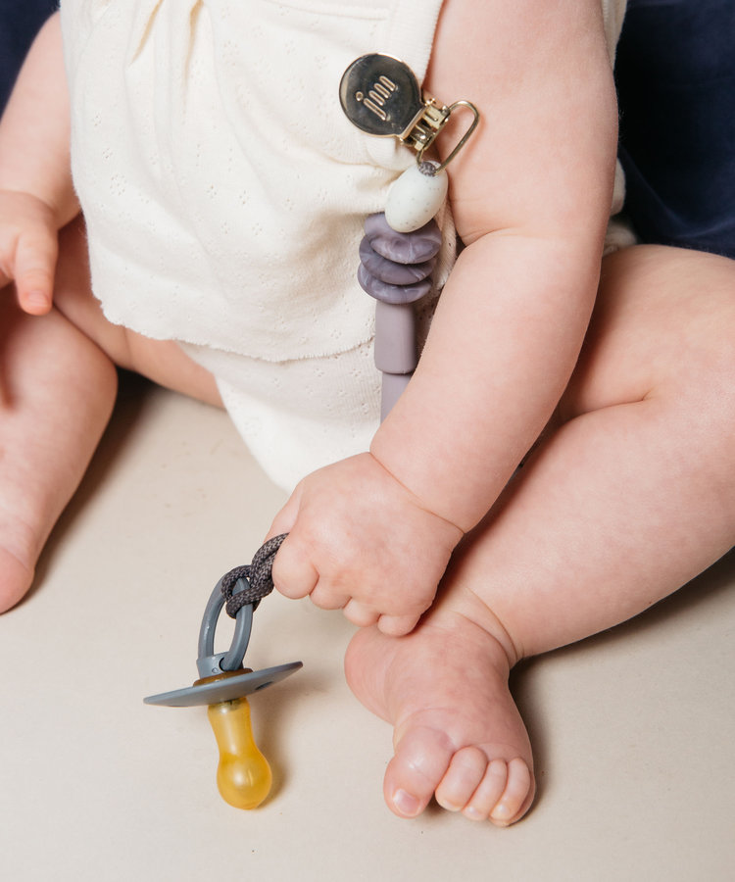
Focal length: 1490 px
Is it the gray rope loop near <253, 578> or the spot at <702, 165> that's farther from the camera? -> The spot at <702, 165>.
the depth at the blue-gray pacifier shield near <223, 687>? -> 15.2 in.
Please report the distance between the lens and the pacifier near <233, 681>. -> 15.2 in.
